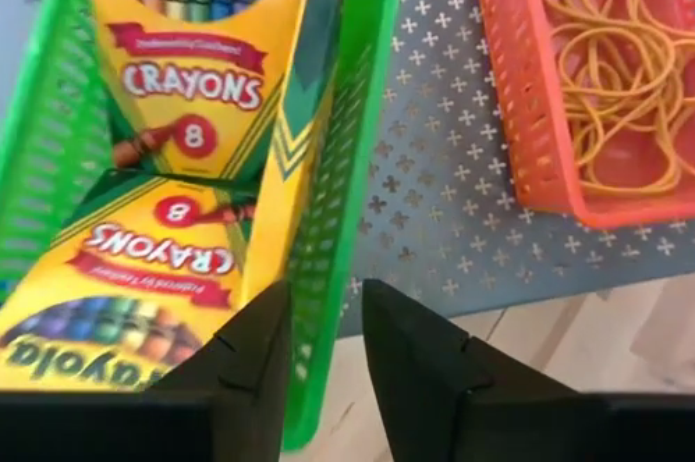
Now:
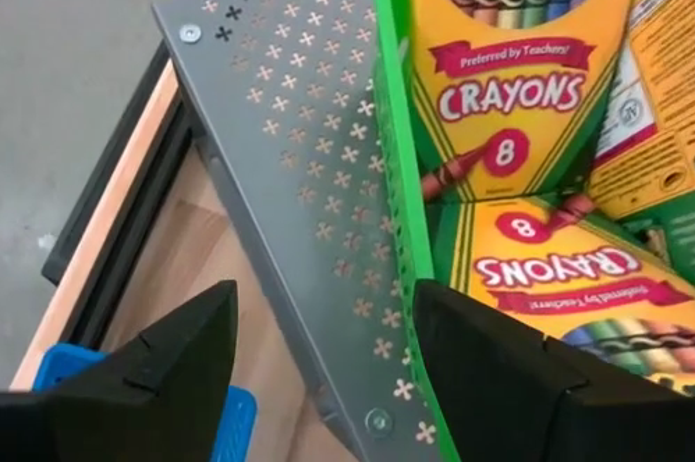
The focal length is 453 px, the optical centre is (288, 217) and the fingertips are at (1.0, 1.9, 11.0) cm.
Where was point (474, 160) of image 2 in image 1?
[164, 137]
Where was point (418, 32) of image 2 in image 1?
[96, 6]
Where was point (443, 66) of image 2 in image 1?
[122, 42]
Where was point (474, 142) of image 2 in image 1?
[161, 120]
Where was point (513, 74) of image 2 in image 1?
[189, 64]
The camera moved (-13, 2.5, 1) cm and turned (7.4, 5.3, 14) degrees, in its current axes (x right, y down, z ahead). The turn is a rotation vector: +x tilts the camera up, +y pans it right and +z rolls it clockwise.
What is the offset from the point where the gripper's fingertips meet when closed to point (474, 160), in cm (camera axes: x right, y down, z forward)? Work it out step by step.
Same point in image 1: (164, 137)
Lens distortion: small
Corrected for the turn = (164, 137) rotated by (-7.4, -5.3, -14) degrees = (110, 232)
Parallax in x = 110 − 474 = -364 px
Pixels from centre = 110 − 288 = -178 px
Depth = (focal length × move right − pixels from centre × move ahead) / parallax = (453 × (-13) − (-178) × 1) / (-364) = (-5889 − (-178)) / (-364) = -5711 / (-364) = 15.7 cm
Right of the camera = (x − centre x) × depth / focal length = (474 − 288) × 15.7 / 453 = 6.4 cm
Down from the camera = (y − centre y) × depth / focal length = (160 − 217) × 15.7 / 453 = -2.0 cm
Offset = (right, down, depth) − fingertips = (6.4, -2.0, 15.7) − (1.0, 1.9, 11.0) = (5.4, -3.9, 4.7) cm
Between the fingers? no
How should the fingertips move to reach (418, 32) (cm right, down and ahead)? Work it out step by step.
Same point in image 1: (96, 6)
Lens distortion: small
Corrected for the turn = (96, 6) rotated by (-7.4, -5.3, -14) degrees = (15, 122)
Parallax in x = 15 − 418 = -403 px
Pixels from centre = 15 − 288 = -273 px
Depth = (focal length × move right − pixels from centre × move ahead) / parallax = (453 × (-13) − (-273) × 1) / (-403) = (-5889 − (-273)) / (-403) = -5616 / (-403) = 13.9 cm
Right of the camera = (x − centre x) × depth / focal length = (418 − 288) × 13.9 / 453 = 4.0 cm
Down from the camera = (y − centre y) × depth / focal length = (32 − 217) × 13.9 / 453 = -5.7 cm
Offset = (right, down, depth) − fingertips = (4.0, -5.7, 13.9) − (1.0, 1.9, 11.0) = (3.0, -7.6, 2.9) cm
Between the fingers? no
